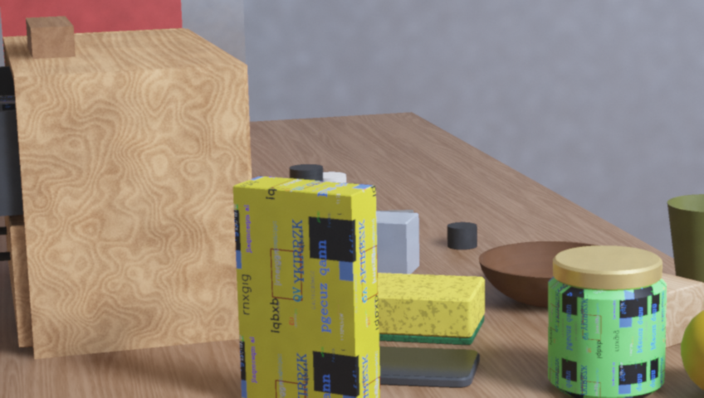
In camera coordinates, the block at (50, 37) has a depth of 1.32 metres.
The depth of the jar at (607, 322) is 1.08 metres.
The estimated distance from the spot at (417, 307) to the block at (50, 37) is 0.40 metres.
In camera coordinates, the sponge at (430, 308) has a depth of 1.24 metres.
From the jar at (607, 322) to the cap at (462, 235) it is 0.48 metres.
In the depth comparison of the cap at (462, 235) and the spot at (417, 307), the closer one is the spot at (417, 307).
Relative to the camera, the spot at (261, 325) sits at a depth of 1.10 metres.
